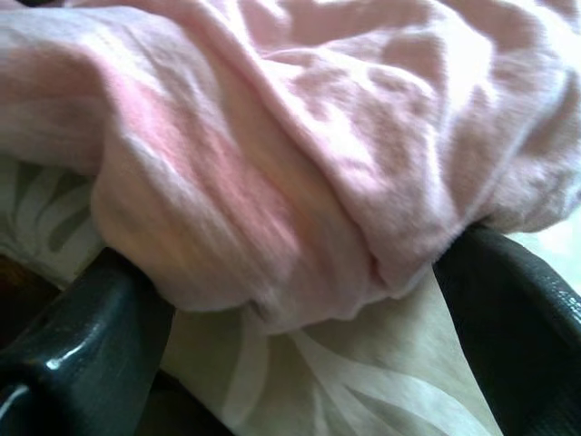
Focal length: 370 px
Report the depth value at point (395,37). Use a full sentence.

The depth of point (395,37) is 86 mm.

Report the depth value at point (61,123). Use a full sentence.

The depth of point (61,123) is 71 mm.

Report the depth value at point (270,352). Use a full sentence.

The depth of point (270,352) is 122 mm.

Report the depth value at point (297,366). Use a full sentence.

The depth of point (297,366) is 122 mm.

Report the depth value at point (161,218). Use a full sentence.

The depth of point (161,218) is 65 mm.

Report the depth value at point (102,194). Use a full sentence.

The depth of point (102,194) is 67 mm.

i need the depth for point (398,130)
Use a full sentence.

The camera's distance to point (398,130) comes out to 72 mm.

